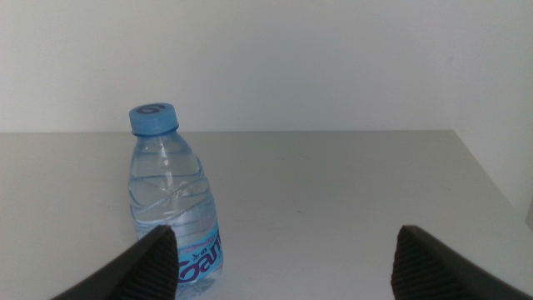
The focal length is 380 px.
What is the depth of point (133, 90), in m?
0.611
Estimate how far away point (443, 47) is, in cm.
53.4
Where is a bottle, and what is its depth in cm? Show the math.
Location: (171, 196)
Opposite edges: (130, 208), (211, 194)
Size in the image = √((211 − 130)² + (208 − 194)²) = 82 px
Real size ≈ 6.0 cm
Distance = focal length × real size ÷ size in the image = 380 × 6.0 ÷ 82 = 27.8 cm
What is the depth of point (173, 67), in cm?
58.3
